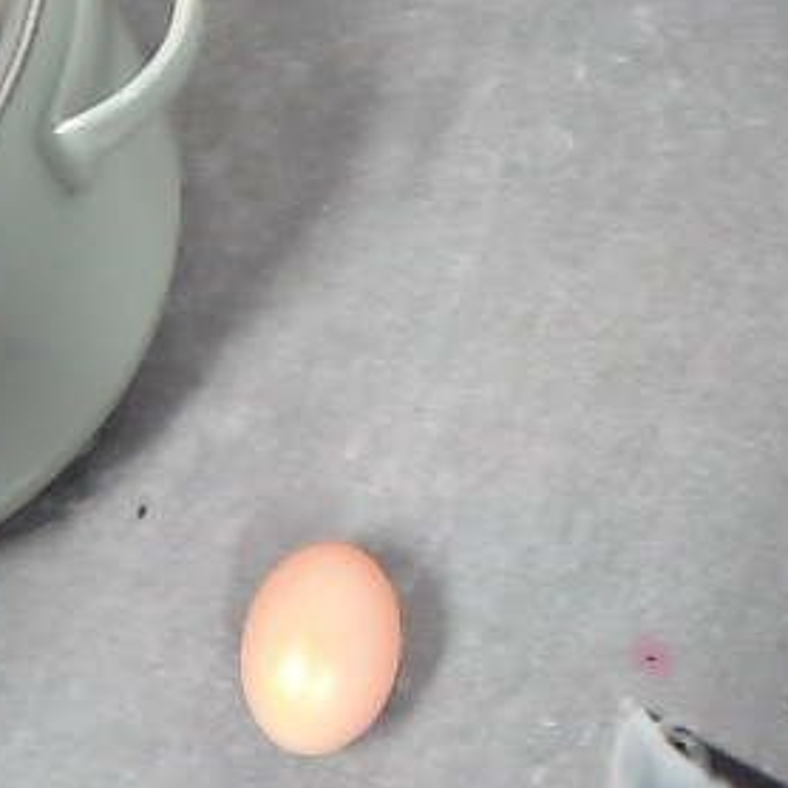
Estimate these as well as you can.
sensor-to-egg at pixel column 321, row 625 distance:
33.7 centimetres
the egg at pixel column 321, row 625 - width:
4.2 centimetres
